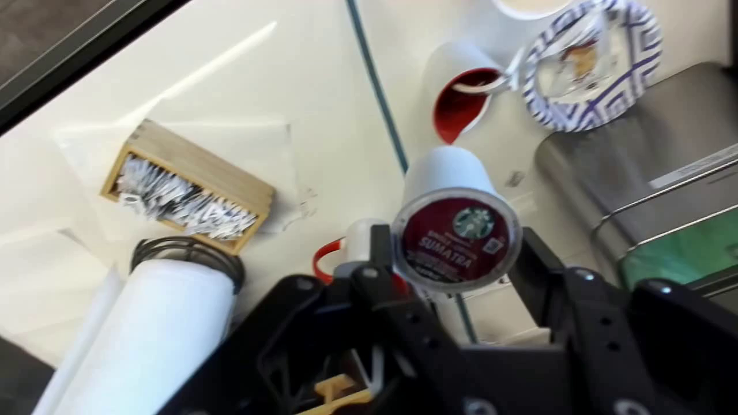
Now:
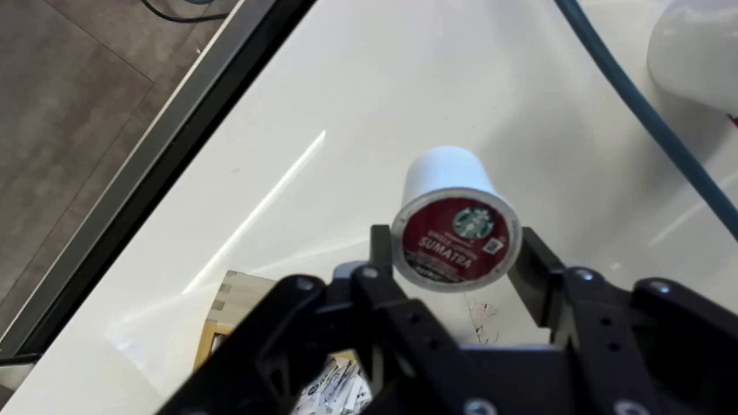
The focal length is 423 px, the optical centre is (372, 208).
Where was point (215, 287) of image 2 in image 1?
[135, 126]
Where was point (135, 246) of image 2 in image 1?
[86, 83]
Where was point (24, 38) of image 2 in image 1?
out of view
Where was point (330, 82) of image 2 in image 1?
[235, 22]
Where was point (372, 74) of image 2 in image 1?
[262, 25]
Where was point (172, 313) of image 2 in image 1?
[102, 134]
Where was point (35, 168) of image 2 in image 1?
out of view
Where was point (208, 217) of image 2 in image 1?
[139, 79]
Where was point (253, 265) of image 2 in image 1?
[164, 119]
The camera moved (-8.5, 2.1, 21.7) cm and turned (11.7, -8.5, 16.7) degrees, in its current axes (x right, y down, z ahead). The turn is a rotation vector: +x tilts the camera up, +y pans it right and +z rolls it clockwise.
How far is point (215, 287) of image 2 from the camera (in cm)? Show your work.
In image 1: (135, 126)
Lens distortion: small
Corrected for the turn = (135, 126) rotated by (-11.7, 8.5, -16.7) degrees = (211, 272)
Parallax in y = 272 - 287 = -15 px
Pixels from centre = 272 - 208 = 64 px
Depth = (focal length × move down - pixels from centre × move ahead) / parallax = (423 × 2.1 - 64 × 21.7) / (-15) = (888.3 - 1388.8) / (-15) = -500.5 / (-15) = 33.4 cm
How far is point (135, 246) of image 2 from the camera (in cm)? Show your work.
In image 1: (86, 83)
Lens distortion: small
Corrected for the turn = (86, 83) rotated by (-11.7, 8.5, -16.7) degrees = (164, 247)
Parallax in x = 164 - 135 = 29 px
Pixels from centre = 164 - 372 = -208 px
Depth = (focal length × move right - pixels from centre × move ahead) / parallax = (423 × (-8.5) - (-208) × 21.7) / 29 = (-3595.5 - (-4513.6)) / 29 = 918.1 / 29 = 31.7 cm
